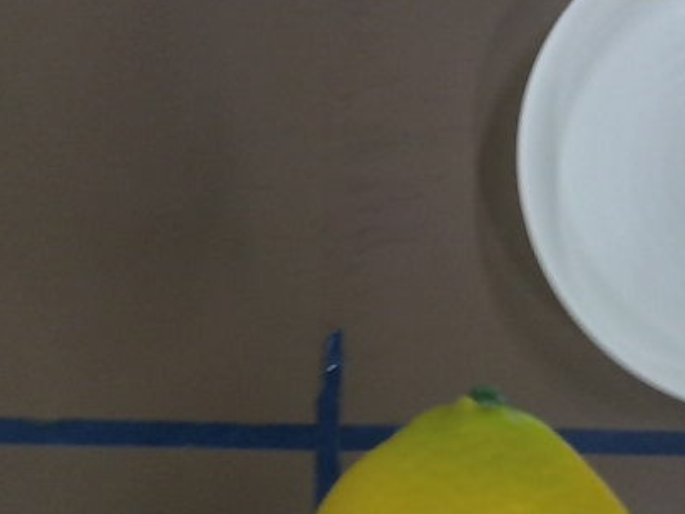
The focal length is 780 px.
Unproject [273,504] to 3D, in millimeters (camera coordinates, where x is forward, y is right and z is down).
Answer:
(293, -25, 92)

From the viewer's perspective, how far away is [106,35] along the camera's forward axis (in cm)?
29.2

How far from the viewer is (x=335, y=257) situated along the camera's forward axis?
0.293 m

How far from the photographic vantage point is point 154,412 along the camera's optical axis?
11.54 inches

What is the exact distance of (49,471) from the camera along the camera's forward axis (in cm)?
29.3

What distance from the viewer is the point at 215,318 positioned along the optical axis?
29.3 centimetres

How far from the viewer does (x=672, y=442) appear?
295 millimetres

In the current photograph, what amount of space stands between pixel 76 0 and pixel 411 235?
151 millimetres

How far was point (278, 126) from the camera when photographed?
11.54 inches

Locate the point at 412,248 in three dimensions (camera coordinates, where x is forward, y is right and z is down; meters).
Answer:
(0.294, 0.027, -0.003)

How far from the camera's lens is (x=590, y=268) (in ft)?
0.946

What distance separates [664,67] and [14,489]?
28.8 cm

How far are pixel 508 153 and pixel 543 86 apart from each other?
0.030m

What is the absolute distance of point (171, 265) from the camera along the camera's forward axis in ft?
0.961

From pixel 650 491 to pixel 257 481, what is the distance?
0.493 feet

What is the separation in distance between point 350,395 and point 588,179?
0.121 metres

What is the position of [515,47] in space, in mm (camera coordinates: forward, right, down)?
(294, 66, -80)

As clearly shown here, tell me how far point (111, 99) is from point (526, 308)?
6.84 inches
